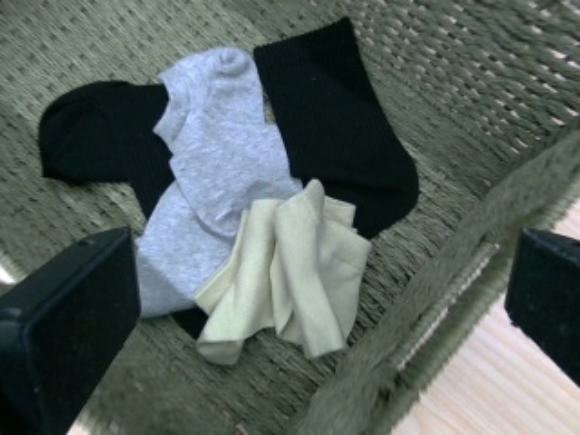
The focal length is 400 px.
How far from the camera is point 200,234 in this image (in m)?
0.239

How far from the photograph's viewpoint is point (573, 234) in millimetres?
267

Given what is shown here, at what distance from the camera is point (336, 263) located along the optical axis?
23.0 centimetres

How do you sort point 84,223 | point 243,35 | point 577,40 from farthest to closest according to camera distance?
point 243,35 > point 84,223 > point 577,40

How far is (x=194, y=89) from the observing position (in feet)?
0.849

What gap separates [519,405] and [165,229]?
245 mm

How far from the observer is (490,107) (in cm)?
24.8

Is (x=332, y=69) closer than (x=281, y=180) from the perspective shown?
No

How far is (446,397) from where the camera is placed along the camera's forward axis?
0.809ft

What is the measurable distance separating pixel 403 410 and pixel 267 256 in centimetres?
11.2

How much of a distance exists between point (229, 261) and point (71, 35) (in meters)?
0.217

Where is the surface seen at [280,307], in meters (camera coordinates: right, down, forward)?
(-0.006, 0.053, 0.234)

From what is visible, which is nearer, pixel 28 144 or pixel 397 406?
pixel 397 406

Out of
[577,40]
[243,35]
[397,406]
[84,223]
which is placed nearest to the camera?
[397,406]

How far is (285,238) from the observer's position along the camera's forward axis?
209mm

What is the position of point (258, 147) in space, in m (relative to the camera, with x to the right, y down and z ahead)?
(-0.021, -0.046, 0.262)

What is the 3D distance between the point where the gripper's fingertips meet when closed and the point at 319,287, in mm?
100

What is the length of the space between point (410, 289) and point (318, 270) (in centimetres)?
6.3

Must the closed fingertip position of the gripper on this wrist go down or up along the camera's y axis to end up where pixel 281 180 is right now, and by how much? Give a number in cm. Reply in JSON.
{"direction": "up", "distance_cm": 3.1}

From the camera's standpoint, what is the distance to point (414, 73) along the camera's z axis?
0.891 feet

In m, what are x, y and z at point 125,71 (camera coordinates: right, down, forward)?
(-0.121, -0.108, 0.288)

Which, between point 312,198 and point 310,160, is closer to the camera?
point 312,198

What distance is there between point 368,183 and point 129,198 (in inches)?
6.36

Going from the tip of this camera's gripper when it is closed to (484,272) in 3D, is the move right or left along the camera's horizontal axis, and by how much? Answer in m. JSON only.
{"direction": "right", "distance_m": 0.067}

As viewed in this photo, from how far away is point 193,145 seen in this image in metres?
0.246

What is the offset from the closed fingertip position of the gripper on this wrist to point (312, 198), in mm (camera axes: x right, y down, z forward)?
(4, -17, 98)
